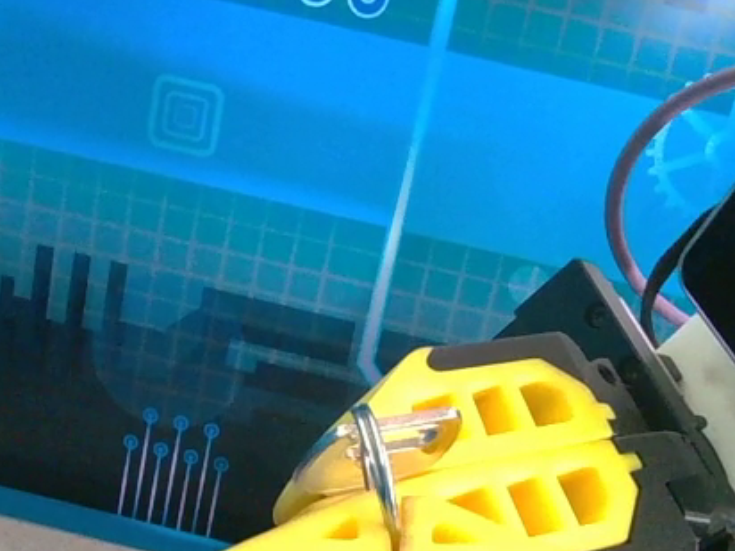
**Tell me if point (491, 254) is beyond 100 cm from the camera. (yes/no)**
No.

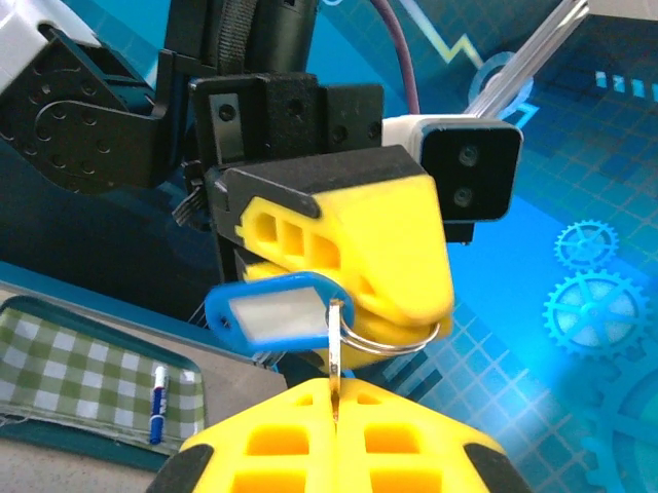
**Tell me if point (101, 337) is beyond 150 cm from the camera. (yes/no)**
No.

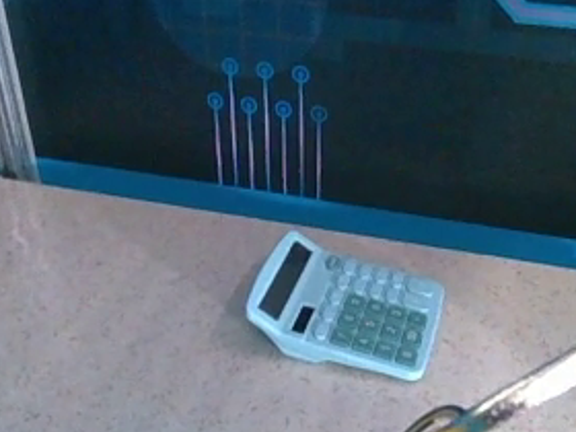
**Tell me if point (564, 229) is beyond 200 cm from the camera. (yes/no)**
No.

